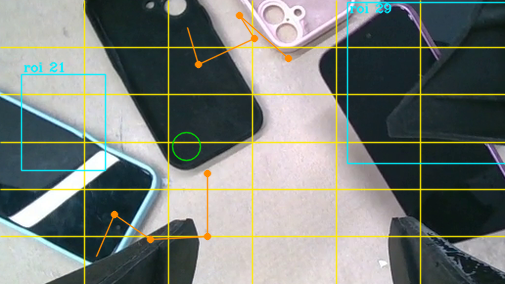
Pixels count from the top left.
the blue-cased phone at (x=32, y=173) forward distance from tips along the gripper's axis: 4 in.
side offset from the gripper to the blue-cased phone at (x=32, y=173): Left: 7 in.
